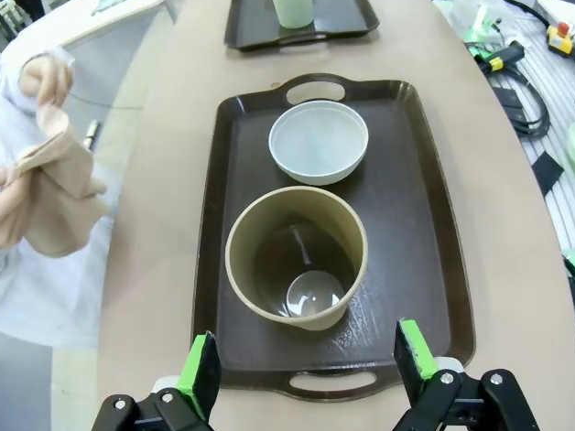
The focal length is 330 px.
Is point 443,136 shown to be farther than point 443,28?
No

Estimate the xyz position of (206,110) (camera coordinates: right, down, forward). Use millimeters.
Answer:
(-128, -167, 495)

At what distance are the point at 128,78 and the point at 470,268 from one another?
2584mm

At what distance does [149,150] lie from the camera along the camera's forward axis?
0.478m

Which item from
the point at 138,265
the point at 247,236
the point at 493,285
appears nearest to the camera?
the point at 247,236

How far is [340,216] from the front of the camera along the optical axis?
0.221m

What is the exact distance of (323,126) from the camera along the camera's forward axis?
0.411m

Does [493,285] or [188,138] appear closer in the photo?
[493,285]

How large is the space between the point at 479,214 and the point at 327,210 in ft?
0.786

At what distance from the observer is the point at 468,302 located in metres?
0.285

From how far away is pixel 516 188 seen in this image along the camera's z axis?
0.361m

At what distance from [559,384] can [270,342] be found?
338mm

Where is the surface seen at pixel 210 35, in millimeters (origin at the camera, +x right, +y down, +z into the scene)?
(-162, -378, 611)

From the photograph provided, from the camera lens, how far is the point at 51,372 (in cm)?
120.0

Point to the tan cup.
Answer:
[297,255]

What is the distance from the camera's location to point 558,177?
506 millimetres

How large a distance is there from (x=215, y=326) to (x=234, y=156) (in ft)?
0.733

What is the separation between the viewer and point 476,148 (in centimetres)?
39.6
